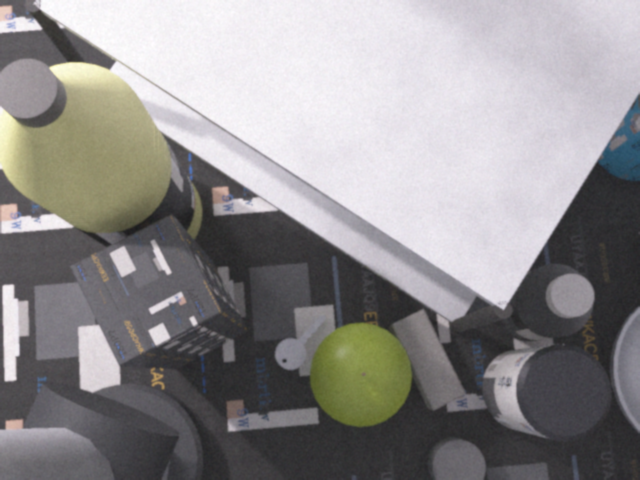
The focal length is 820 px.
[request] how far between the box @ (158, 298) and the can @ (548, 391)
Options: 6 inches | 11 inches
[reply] 11 inches
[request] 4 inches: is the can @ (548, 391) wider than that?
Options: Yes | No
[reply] No
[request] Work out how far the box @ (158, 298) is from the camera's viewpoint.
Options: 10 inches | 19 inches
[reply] 19 inches
